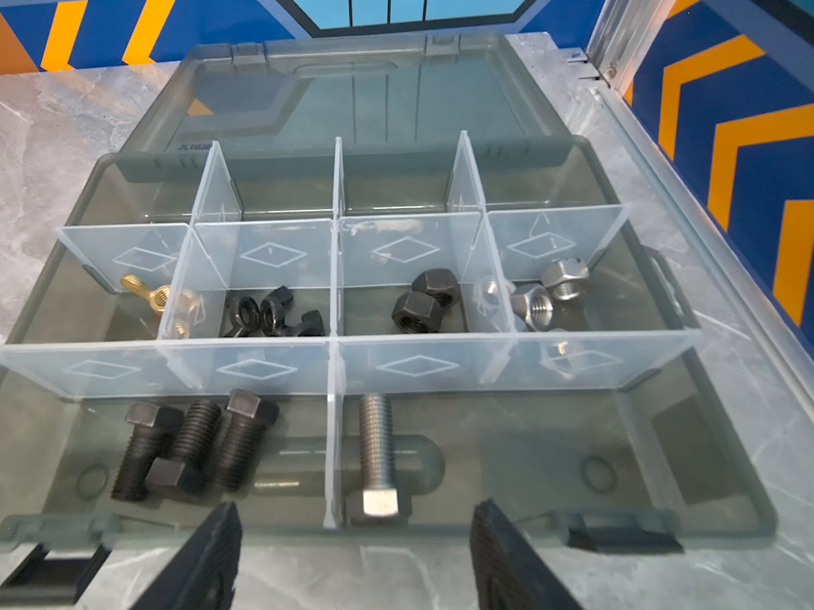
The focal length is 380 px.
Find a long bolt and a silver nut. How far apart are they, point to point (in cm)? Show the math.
Long bolt: pixel (154, 420), depth ≈ 17.4 cm
Silver nut: pixel (566, 277), depth ≈ 20.6 cm
Offset in the image plane ≈ 21.7 cm
Depth offset = 20.6 - 17.4 = 3.2 cm
Straight-line distance = sqrt(offset in the image plane^2 + depth offset^2) = sqrt(21.7^2 + 3.2^2) = 21.9 cm
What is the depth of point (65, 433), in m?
0.194
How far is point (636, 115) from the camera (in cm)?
41.4
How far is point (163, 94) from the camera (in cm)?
32.0
